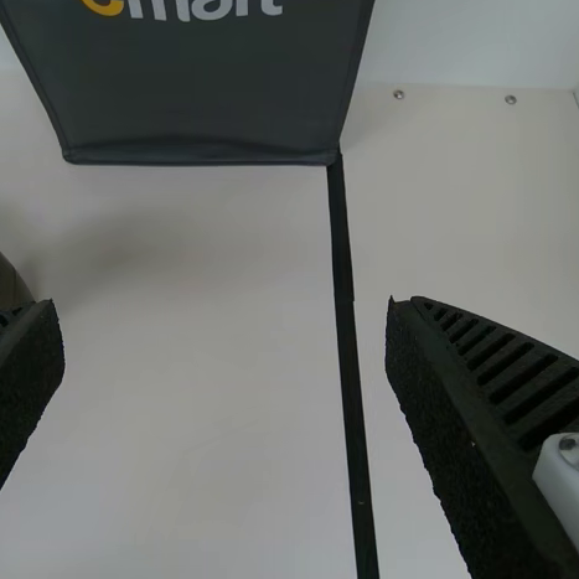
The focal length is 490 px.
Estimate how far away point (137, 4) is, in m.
0.350
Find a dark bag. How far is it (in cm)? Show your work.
Position in the image: (151, 73)
Opposite edges: (29, 74), (355, 74)
Span in pixels = 355 − 29 = 326 px
True span ≈ 28.7 cm
Distance from the camera = focal length × true span ÷ span in pixels = 490 × 28.7 ÷ 326 = 43.1 cm
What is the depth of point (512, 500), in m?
0.061
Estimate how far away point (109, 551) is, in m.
0.371
